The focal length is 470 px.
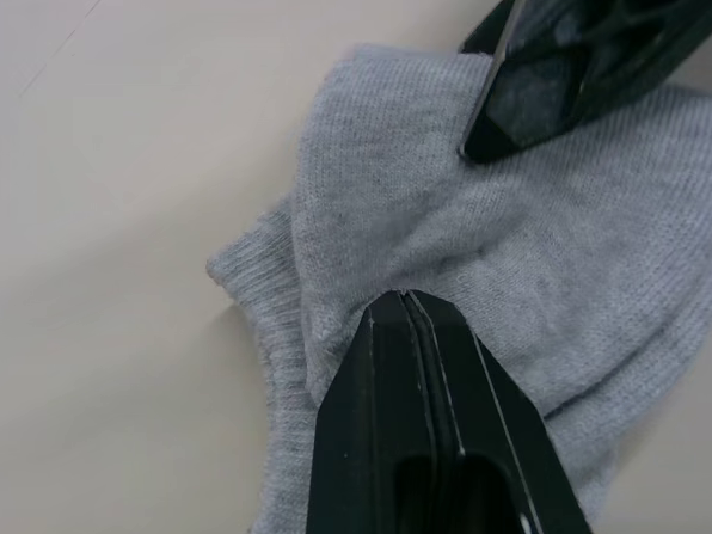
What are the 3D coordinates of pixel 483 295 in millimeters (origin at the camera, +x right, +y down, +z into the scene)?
(24, 6, 91)

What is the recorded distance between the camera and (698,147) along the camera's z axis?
9.1 cm

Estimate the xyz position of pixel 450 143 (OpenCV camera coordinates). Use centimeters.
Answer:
(1.9, -2.5, 9.5)

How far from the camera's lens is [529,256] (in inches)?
3.68

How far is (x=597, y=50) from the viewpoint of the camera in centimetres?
7.8

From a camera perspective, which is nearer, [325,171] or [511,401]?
[511,401]

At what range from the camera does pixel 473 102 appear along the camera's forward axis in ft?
0.310

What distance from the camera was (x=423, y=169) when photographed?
3.70 inches

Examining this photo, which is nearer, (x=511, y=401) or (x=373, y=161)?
(x=511, y=401)

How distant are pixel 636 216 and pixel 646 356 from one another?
2.7 cm

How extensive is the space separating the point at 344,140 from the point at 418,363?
4.5 centimetres

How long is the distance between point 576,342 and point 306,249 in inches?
2.08

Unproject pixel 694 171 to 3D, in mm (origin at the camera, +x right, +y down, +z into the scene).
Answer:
(65, -18, 90)

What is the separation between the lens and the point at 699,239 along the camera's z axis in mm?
87

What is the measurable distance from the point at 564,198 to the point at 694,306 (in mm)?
31

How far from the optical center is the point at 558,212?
0.314 ft

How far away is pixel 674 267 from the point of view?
0.087m

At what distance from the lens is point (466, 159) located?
9.5cm

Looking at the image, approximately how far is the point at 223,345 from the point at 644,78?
0.329ft

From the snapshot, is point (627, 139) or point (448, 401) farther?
point (627, 139)
